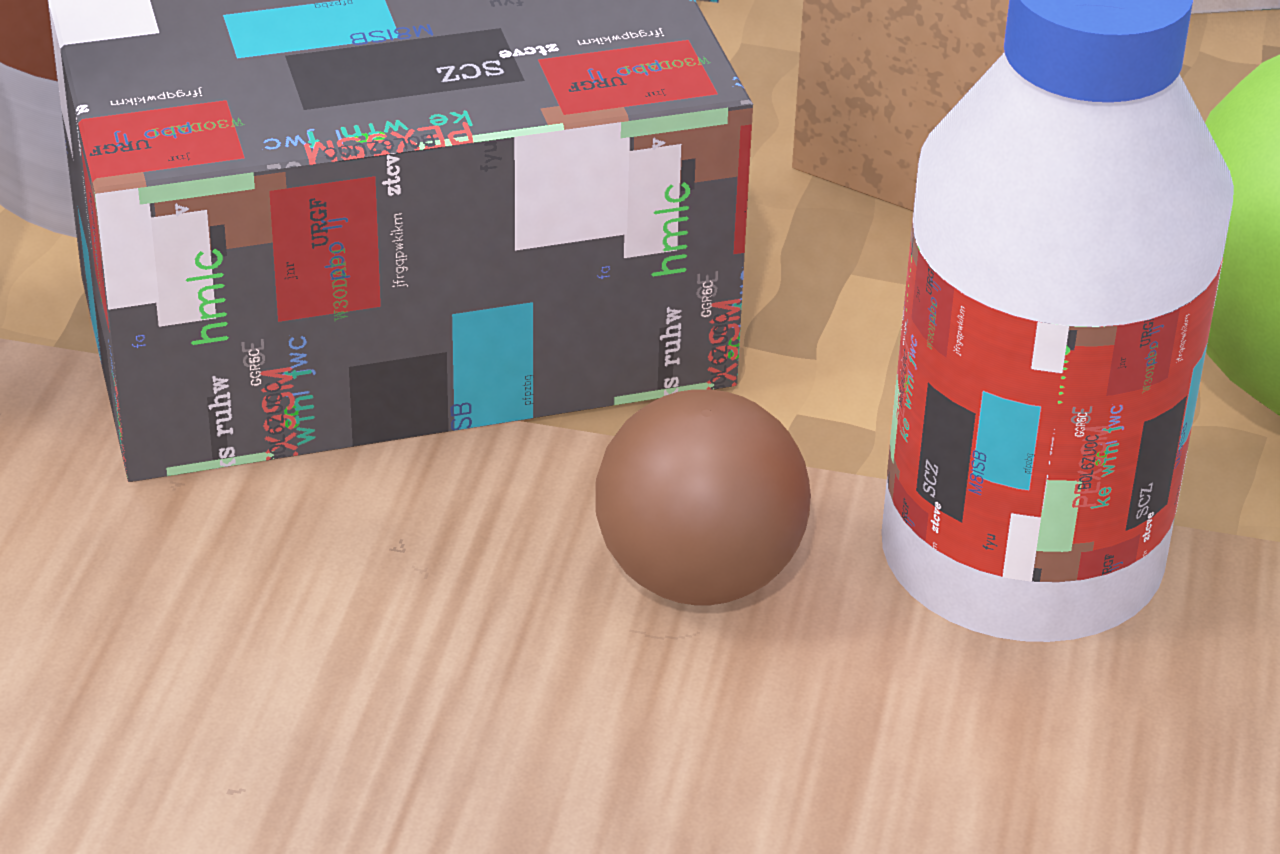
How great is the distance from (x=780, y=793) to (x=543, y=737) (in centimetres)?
4.4

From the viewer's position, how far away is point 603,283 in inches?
22.70

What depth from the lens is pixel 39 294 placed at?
0.624 meters

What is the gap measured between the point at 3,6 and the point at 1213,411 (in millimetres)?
262

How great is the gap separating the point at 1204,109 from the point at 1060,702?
0.675 ft

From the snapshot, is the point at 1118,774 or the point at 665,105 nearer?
the point at 1118,774

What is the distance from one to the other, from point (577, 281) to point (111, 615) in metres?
0.110

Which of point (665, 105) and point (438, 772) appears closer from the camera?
point (438, 772)

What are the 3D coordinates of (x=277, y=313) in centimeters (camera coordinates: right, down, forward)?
(-6.9, -2.1, 55.9)

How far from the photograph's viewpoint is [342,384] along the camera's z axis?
1.884ft

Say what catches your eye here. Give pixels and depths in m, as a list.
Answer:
- ball (702, 497): 0.526 m
- box (397, 215): 0.553 m

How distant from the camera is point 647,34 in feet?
1.890

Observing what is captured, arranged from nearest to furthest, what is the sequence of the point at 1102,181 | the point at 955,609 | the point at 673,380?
the point at 1102,181 → the point at 955,609 → the point at 673,380

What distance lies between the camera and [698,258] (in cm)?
57.9

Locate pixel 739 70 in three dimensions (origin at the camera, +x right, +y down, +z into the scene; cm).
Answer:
(2.3, -8.4, 69.8)

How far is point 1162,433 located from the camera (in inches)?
20.64

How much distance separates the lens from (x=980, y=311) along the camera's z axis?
506 mm

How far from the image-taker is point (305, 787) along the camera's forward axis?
1.689ft
